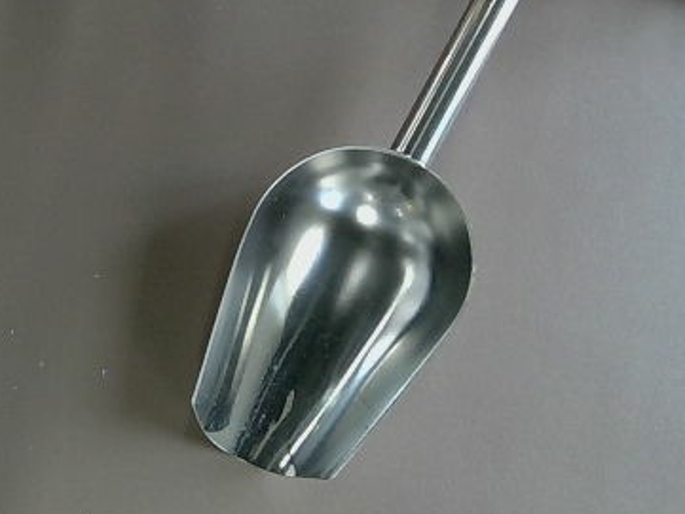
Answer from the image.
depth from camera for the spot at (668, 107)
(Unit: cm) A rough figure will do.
about 45 cm
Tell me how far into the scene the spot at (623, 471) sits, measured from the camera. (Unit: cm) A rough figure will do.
about 43 cm
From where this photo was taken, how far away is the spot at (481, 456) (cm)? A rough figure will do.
about 41 cm
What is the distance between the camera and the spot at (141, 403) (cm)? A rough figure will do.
about 38 cm
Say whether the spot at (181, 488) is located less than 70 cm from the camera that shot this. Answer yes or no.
yes
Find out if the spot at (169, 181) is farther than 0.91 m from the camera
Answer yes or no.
no
